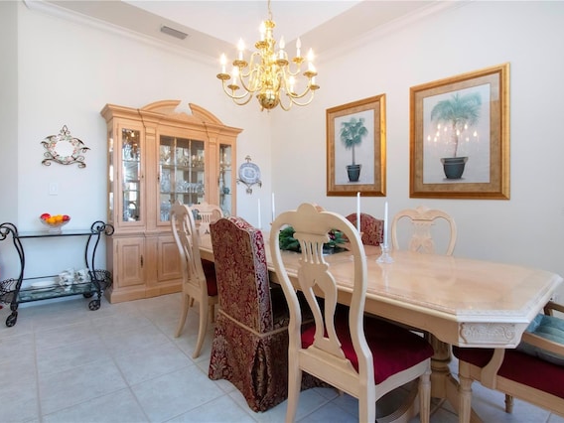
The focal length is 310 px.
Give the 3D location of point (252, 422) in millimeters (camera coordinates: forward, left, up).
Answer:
(1556, 146, -1047)

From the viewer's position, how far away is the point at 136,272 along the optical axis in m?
3.38

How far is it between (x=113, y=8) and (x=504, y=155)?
3909 mm

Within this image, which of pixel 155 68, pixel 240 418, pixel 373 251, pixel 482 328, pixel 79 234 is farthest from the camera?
pixel 155 68

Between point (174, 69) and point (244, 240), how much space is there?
331 cm

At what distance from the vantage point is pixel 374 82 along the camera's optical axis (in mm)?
3544

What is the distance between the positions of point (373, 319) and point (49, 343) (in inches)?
94.2

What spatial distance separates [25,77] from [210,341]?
10.1 ft

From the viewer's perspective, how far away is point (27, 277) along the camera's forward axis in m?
3.12

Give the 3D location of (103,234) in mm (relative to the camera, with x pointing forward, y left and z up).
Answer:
(3532, 2016, -263)

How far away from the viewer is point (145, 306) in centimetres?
318

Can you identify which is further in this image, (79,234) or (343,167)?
(343,167)

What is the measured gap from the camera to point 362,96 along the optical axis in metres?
3.66

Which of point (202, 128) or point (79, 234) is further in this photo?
point (202, 128)

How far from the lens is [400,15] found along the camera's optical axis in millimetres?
3191

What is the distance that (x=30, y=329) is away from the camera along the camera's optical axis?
261 centimetres

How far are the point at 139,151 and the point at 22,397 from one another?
2.42 meters

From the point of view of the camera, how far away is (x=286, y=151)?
4684 millimetres

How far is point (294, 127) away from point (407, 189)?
6.42ft

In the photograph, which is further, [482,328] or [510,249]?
[510,249]

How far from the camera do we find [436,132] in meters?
3.04

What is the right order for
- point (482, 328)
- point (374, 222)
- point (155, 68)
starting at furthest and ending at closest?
1. point (155, 68)
2. point (374, 222)
3. point (482, 328)

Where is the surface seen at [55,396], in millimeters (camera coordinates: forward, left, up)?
(1725, 1255, -1024)
